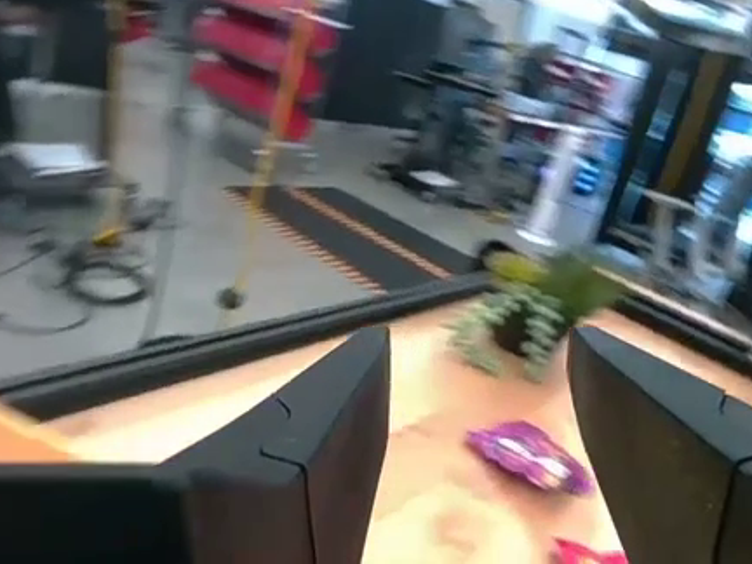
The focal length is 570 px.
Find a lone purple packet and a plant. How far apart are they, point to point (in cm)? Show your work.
Lone purple packet: pixel (530, 456), depth ≈ 36.8 cm
Plant: pixel (543, 300), depth ≈ 51.0 cm
Gap across the image ≈ 9.8 cm
Depth gap = 51.0 - 36.8 = 14.2 cm
Distance = √(gap across the image² + depth gap²) = √(9.8² + 14.2²) = 17.3 cm
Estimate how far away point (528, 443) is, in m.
0.385
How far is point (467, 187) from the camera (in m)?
4.266
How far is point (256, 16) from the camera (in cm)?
344.6
